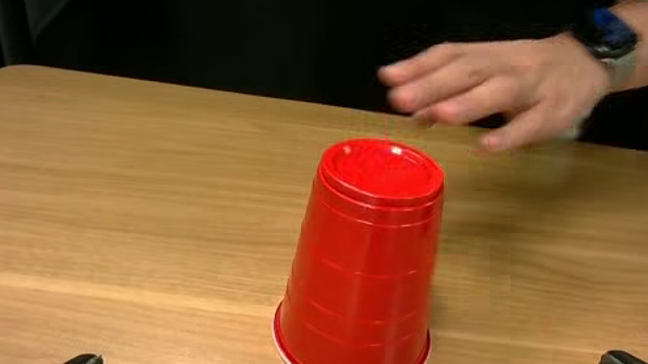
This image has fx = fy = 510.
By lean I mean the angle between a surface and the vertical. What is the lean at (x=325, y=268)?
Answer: 6°
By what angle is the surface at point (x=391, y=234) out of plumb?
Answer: 7°
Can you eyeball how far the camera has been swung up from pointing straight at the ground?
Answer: 60°
